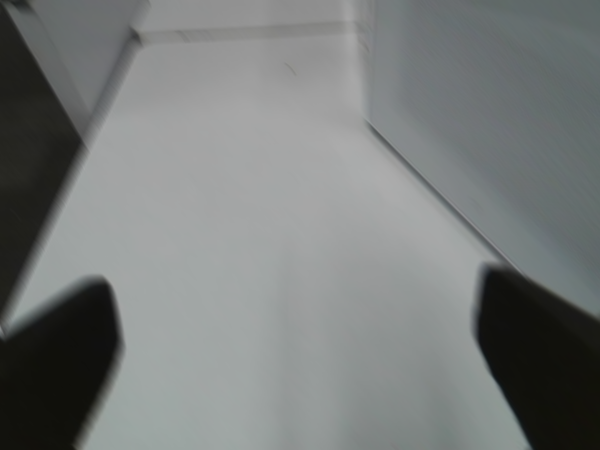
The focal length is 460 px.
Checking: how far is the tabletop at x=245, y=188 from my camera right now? About 486 mm from the camera.
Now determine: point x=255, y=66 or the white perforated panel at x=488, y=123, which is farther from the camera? It's point x=255, y=66.
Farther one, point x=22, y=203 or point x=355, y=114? That's point x=22, y=203.
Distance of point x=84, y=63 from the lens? That's 575 mm.
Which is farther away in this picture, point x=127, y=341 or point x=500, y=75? Point x=127, y=341.
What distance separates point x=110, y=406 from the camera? 347 mm from the camera.
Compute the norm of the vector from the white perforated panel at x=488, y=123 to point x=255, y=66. approx 372 mm
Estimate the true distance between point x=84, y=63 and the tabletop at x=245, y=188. The distance is about 274 mm.
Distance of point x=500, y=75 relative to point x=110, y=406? Around 370 mm, point to point.
